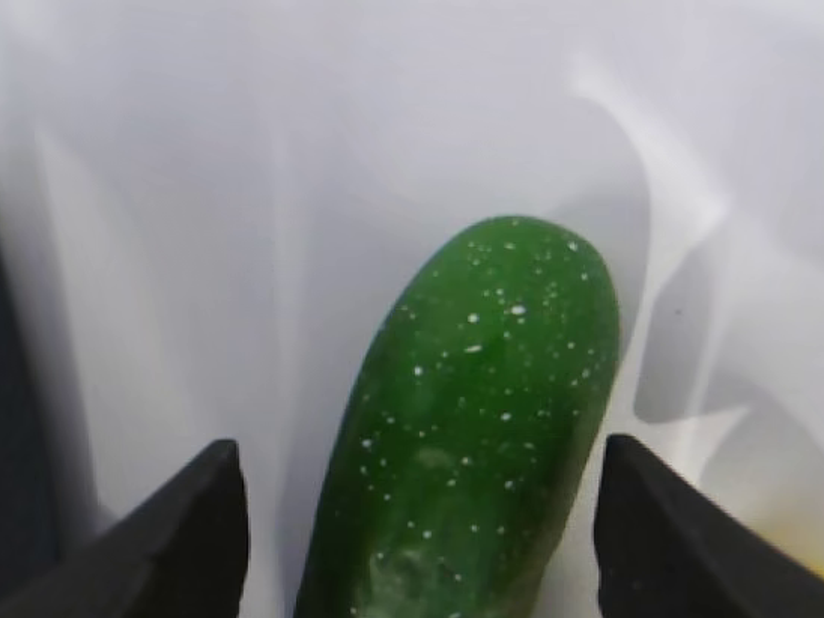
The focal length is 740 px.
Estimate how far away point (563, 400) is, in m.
0.115
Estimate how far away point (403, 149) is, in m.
0.150
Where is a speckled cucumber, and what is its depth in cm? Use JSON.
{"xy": [466, 496], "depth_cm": 11.6}
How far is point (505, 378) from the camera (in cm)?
11.3
